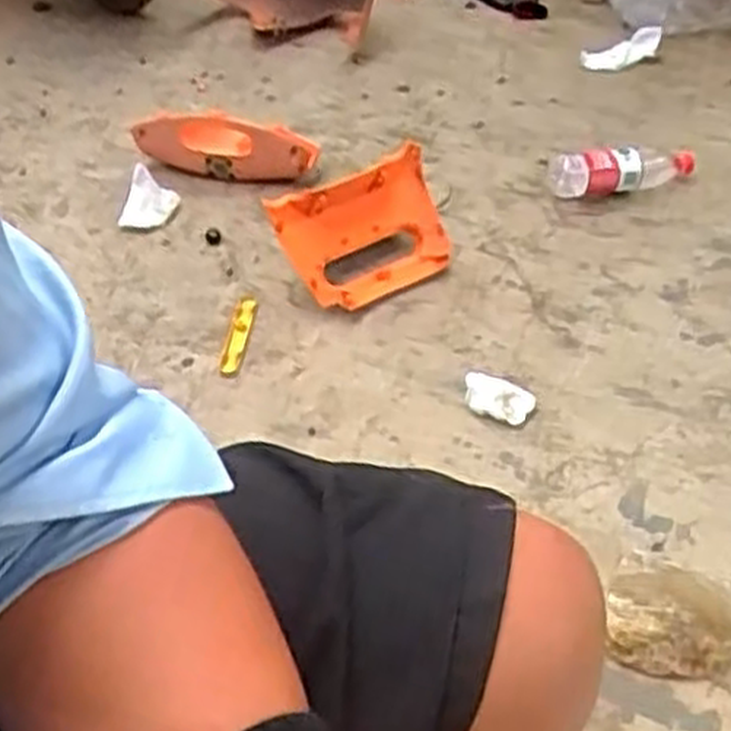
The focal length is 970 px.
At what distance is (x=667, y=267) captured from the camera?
4.493 feet

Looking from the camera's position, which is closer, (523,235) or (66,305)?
(66,305)

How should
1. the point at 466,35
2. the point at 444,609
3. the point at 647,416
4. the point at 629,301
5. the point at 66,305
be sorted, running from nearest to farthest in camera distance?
the point at 66,305 < the point at 444,609 < the point at 647,416 < the point at 629,301 < the point at 466,35

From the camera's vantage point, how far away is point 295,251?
4.254 feet

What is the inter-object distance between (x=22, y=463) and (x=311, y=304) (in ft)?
3.33

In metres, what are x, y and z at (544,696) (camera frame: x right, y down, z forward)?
(0.071, 0.130, 0.386)

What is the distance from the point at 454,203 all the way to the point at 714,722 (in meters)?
0.81

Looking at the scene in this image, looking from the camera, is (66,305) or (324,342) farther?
(324,342)

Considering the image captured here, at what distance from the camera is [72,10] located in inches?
74.78

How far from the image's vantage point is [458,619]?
377 mm

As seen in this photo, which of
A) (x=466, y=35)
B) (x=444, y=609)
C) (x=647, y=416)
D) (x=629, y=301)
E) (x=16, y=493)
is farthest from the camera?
(x=466, y=35)

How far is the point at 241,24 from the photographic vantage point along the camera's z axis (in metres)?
1.79

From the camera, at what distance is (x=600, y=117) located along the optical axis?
5.403ft

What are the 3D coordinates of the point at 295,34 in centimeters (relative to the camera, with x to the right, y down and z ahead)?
(-12.8, -60.4, 177.1)

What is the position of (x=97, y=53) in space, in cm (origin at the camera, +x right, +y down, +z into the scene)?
(-49.7, -57.8, 179.3)

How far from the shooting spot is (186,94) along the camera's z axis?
168.0cm

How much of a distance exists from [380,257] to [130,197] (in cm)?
40.3

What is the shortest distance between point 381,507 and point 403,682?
0.228 ft

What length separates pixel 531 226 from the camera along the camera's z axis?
1442 mm

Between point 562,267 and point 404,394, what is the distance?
341 mm

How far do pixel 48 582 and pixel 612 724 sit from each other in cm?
70.4

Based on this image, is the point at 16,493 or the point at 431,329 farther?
the point at 431,329

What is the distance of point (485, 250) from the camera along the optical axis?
4.588 feet
